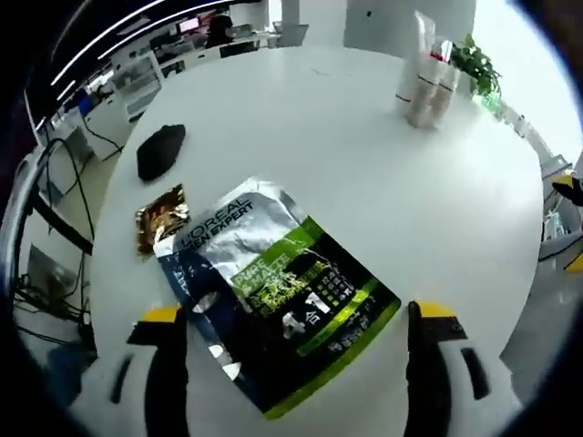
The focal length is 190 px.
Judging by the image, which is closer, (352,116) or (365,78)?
(352,116)

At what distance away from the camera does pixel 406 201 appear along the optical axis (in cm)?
15.8

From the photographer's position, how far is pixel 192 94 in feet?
1.102

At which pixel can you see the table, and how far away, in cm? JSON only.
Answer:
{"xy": [346, 155], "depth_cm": 19.0}

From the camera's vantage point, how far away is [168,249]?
133 mm

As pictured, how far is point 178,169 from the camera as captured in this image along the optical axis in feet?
0.615

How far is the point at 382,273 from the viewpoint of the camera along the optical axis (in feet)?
0.410

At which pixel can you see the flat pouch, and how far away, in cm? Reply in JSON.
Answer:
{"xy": [272, 289], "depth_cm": 11.5}

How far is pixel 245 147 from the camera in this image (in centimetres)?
20.0

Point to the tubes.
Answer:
(424, 74)

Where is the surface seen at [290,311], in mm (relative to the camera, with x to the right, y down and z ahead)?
(-3, 56, 107)

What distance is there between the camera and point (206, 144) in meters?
0.209

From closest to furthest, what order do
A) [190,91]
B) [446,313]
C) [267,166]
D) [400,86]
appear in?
[446,313]
[267,166]
[400,86]
[190,91]

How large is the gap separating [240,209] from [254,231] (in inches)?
0.97

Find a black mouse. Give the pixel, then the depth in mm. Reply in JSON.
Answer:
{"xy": [160, 150], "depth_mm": 180}

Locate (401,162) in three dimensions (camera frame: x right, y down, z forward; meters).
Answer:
(0.121, -0.063, 0.187)

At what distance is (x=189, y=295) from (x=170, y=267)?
1.25 inches

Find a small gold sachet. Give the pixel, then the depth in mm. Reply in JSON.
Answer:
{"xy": [160, 217], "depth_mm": 152}

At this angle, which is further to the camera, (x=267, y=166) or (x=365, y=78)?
(x=365, y=78)

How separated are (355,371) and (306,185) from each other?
0.153m

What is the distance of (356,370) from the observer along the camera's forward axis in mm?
90

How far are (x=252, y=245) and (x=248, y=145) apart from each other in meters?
0.126
